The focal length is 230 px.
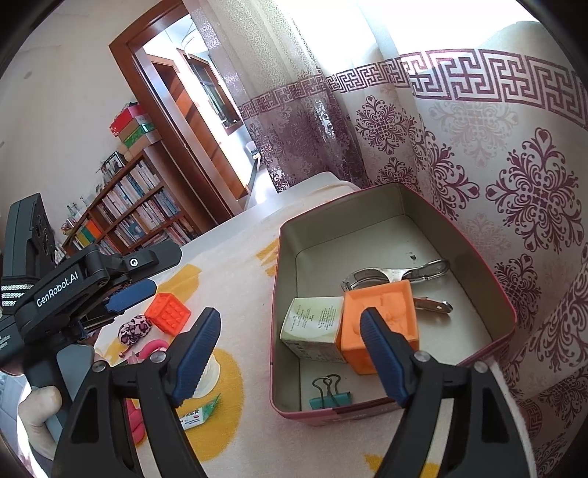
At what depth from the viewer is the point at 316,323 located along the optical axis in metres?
0.177

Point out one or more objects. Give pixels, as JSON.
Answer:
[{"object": "tin", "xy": [509, 313]}]

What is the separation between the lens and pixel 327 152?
55.1 centimetres

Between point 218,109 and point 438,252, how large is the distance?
11.278 feet

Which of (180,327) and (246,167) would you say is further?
(246,167)

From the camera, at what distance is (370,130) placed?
1.409 feet

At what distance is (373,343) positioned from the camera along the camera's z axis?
0.090 metres

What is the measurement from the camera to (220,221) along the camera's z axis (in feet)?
5.480

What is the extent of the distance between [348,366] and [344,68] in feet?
1.659

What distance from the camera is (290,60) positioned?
1.302ft

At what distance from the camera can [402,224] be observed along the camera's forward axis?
0.911ft

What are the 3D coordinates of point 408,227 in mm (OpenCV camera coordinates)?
(158, -31, 268)

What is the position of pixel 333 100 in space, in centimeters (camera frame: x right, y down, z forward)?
(11.9, -40.5, 50.1)

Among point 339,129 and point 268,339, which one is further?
point 339,129

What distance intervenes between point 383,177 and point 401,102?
0.845 feet

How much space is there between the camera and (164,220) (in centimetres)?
145.3

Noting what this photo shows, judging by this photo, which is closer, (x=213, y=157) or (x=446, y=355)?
(x=446, y=355)

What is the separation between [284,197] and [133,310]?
1.615 ft
